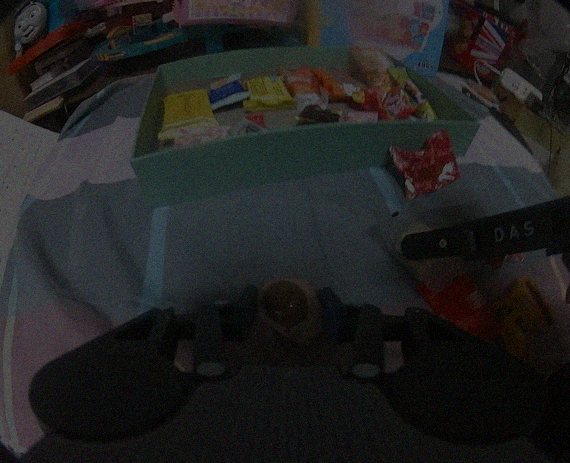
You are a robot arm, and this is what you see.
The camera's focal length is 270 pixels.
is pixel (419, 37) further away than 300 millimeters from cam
Yep

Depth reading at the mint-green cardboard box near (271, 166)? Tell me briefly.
The mint-green cardboard box near (271, 166) sits about 219 millimeters away.

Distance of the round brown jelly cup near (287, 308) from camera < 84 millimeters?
Nope

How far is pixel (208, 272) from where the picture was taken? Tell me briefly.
Estimated at 185 millimeters.

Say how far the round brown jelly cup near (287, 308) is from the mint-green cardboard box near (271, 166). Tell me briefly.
About 122 millimeters, straight-line.

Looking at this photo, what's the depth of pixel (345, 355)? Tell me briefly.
The depth is 154 millimeters.

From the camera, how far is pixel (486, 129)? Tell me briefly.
Depth: 345 millimeters.

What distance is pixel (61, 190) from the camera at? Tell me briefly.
Looks like 228 millimeters.

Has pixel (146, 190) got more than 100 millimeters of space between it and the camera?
Yep

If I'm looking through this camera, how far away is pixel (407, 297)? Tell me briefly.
Depth: 179 millimeters.

